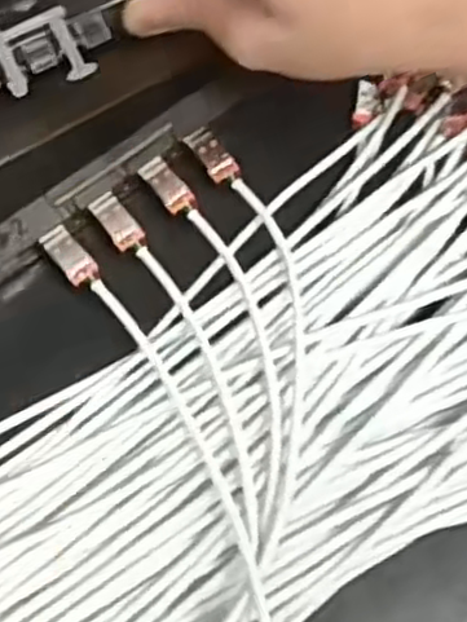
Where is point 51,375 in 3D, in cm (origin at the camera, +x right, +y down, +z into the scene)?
(-8.1, 2.8, 37.8)

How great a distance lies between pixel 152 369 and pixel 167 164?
0.087 metres

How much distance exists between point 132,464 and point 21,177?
154 millimetres

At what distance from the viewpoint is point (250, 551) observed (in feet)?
0.910

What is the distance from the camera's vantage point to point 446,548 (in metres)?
0.325

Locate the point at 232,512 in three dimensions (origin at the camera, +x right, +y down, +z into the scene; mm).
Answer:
(-2, 62, 283)

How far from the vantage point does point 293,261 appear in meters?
0.325

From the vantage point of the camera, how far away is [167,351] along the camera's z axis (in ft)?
1.027

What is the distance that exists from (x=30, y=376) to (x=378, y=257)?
0.515 ft

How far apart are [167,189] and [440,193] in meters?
0.105

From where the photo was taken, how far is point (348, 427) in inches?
11.93

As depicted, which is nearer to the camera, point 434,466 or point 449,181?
point 434,466

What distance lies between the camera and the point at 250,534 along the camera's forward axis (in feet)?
0.921

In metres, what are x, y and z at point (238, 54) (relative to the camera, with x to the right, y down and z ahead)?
(0.002, -0.097, 0.321)

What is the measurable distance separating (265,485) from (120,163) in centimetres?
13.3

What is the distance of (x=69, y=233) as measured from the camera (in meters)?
0.337

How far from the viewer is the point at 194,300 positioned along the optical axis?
1.058 ft

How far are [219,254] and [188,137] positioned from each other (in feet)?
0.187

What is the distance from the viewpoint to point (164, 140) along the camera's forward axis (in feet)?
1.120
